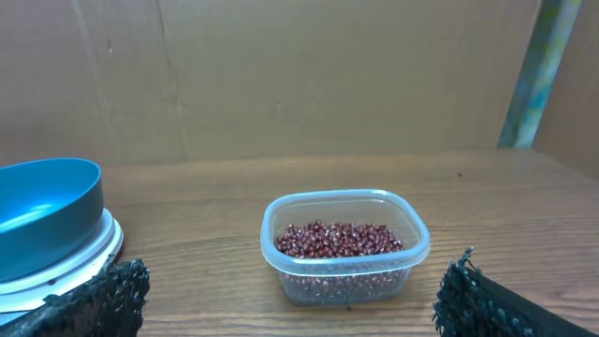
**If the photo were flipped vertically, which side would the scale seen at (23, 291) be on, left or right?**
left

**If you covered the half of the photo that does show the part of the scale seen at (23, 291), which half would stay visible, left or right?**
right

